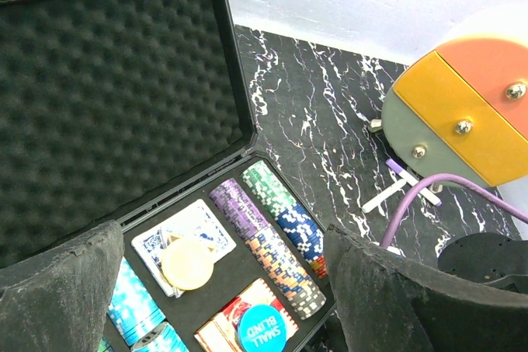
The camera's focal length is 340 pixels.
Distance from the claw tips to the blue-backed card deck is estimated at 211 millimeters.
